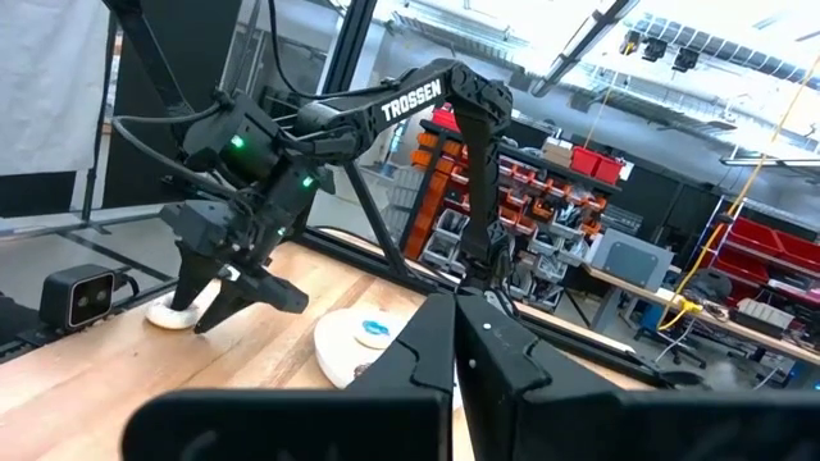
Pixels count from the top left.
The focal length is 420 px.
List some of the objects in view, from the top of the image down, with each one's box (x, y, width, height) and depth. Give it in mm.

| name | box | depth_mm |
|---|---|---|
| cardboard box | [542, 137, 31, 31] | 2190 |
| red storage bin | [570, 146, 31, 29] | 2154 |
| red storage bin | [594, 156, 29, 28] | 2132 |
| orange storage bin | [532, 198, 22, 22] | 2196 |
| red storage bin | [728, 218, 55, 38] | 3487 |
| clear plastic bin | [550, 220, 33, 19] | 2181 |
| gray metal box | [589, 228, 85, 64] | 2114 |
| clear plastic bin | [528, 229, 36, 27] | 2194 |
| clear plastic bin | [557, 239, 32, 29] | 2099 |
| red storage bin | [712, 247, 57, 37] | 3501 |
| clear plastic bin | [533, 256, 35, 27] | 2190 |
| clear plastic bin | [527, 286, 35, 28] | 2203 |

